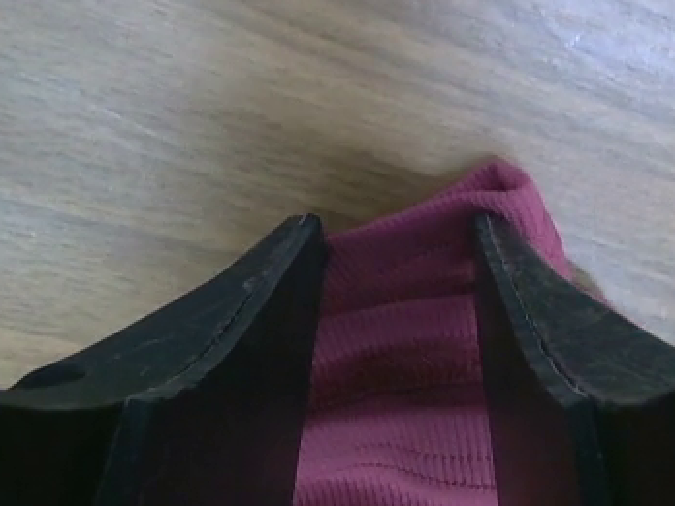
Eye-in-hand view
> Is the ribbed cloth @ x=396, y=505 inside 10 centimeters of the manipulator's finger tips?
Yep.
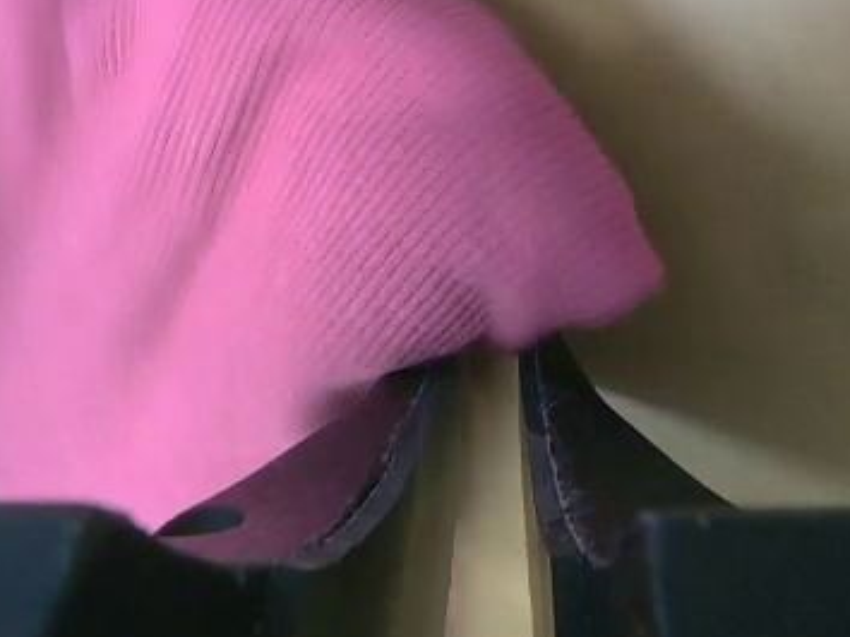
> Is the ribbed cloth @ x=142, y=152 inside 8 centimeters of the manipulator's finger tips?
Yep.
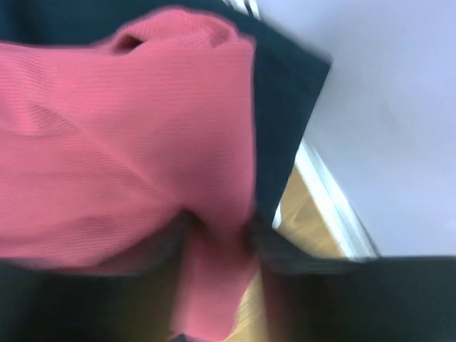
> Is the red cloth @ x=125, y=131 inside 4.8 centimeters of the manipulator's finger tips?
Nope.
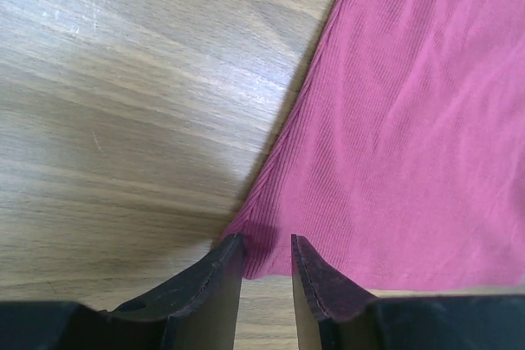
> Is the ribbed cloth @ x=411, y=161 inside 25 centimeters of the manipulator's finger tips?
Yep.
